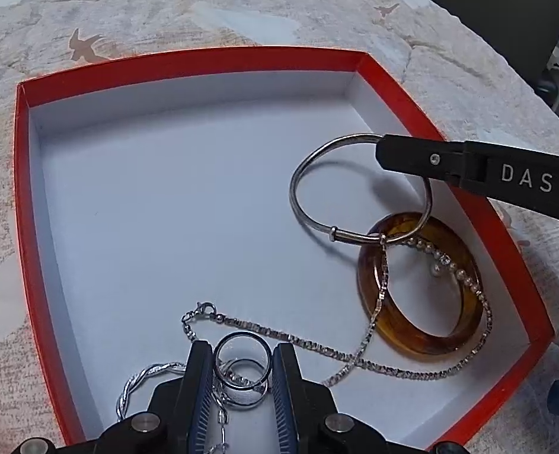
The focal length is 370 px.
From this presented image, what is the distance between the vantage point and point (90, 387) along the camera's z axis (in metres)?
0.10

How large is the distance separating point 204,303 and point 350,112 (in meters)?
0.17

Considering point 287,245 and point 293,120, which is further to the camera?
point 293,120

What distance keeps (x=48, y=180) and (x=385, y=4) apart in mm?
447

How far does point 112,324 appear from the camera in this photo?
0.12 meters

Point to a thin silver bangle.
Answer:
(302,176)

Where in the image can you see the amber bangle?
(424, 330)

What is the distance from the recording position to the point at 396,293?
6.55 inches

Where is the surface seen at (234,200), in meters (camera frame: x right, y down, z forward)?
(-0.020, -0.012, 0.167)

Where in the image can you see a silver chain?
[293, 339]

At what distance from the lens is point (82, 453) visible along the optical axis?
0.06 meters

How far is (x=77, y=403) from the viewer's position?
9.5 centimetres

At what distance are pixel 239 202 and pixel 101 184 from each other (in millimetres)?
64

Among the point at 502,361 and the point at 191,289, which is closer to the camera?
the point at 191,289

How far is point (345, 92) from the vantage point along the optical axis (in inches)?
9.26

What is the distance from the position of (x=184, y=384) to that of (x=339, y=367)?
0.07 metres

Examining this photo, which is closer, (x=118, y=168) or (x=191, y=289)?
(x=191, y=289)

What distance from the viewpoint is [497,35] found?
780mm

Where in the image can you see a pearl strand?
(453, 265)

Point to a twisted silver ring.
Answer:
(139, 380)

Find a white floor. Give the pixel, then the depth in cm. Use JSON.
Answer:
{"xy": [127, 188], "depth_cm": 15.4}

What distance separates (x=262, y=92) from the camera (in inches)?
8.08

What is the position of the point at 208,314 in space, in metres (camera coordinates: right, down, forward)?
(-0.026, 0.033, 0.133)
